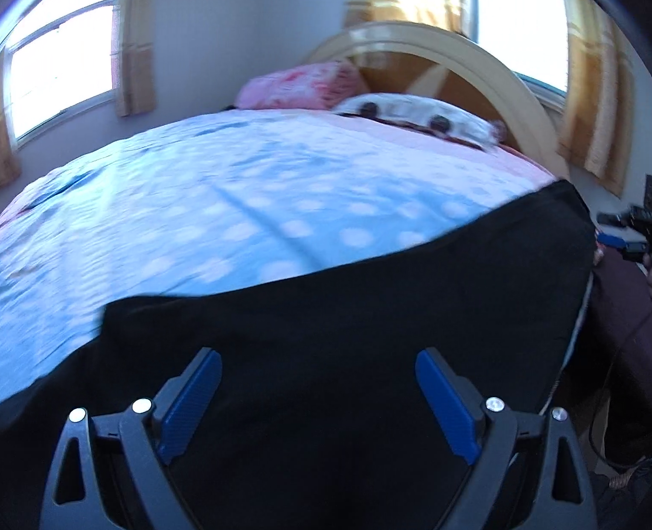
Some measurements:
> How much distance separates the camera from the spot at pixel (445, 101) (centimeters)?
Roughly 91.2 cm
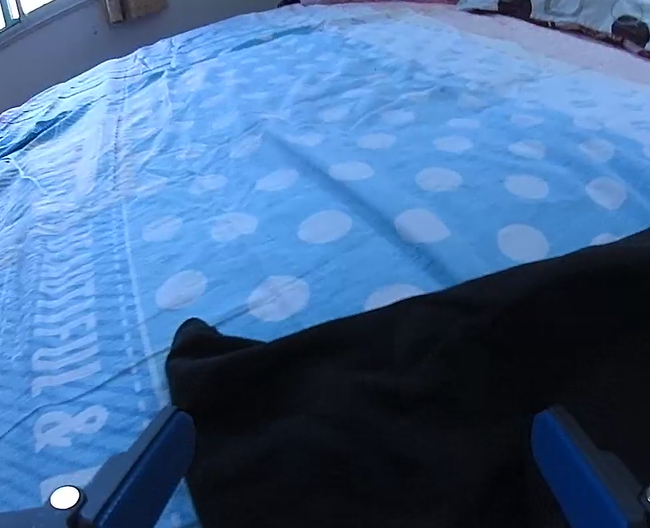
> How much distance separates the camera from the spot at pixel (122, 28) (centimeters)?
Roughly 163.4 cm
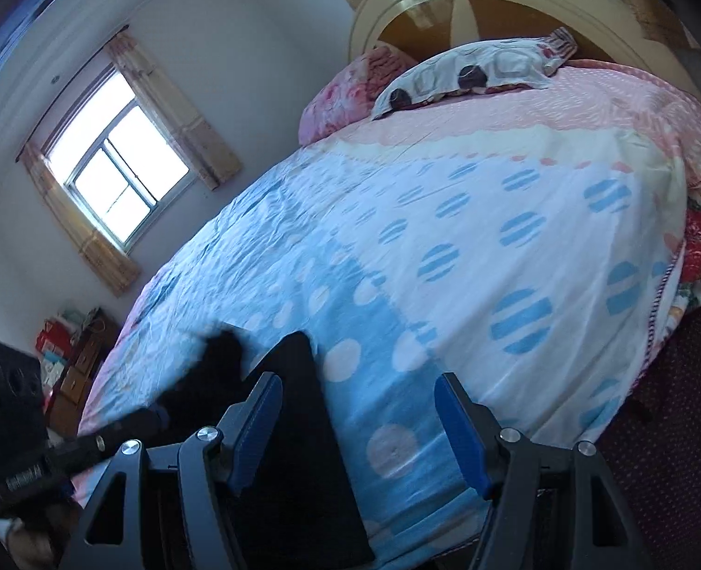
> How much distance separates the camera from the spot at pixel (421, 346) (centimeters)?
Roughly 14.4 cm
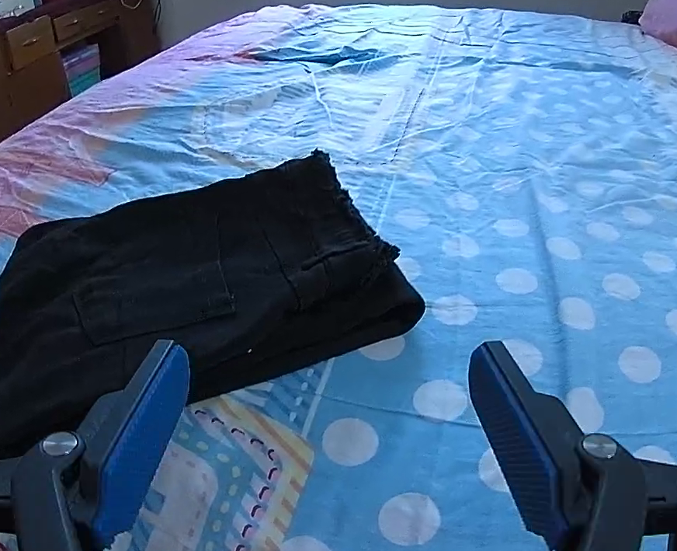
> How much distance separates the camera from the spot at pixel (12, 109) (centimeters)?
Roughly 150.4 cm
